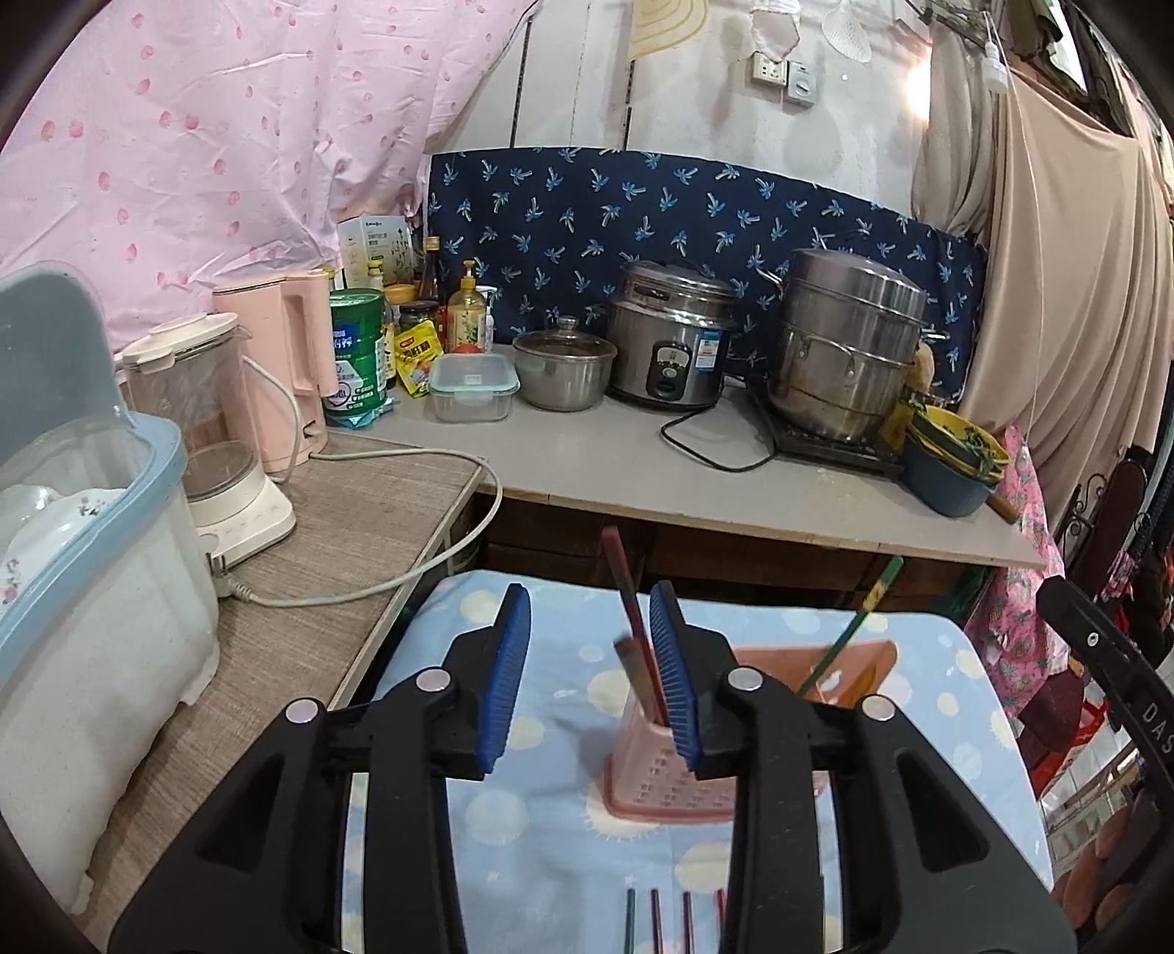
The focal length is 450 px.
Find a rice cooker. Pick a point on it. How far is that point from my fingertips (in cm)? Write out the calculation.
Where the fingertips would meet: pixel (587, 593), depth ≈ 13.1 cm
Rice cooker: pixel (670, 326), depth ≈ 75.0 cm
Ahead = object depth - fingertip depth = 75.0 - 13.1 = 61.9 cm
Right of the fingertips ≈ 14.3 cm
Down from the fingertips ≈ -29.6 cm
Distance = √(ahead² + right² + down²) = √(61.9² + 14.3² + (-29.6)²) = 70.1 cm
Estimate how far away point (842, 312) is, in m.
0.616
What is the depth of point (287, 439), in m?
0.479
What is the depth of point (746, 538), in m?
0.687
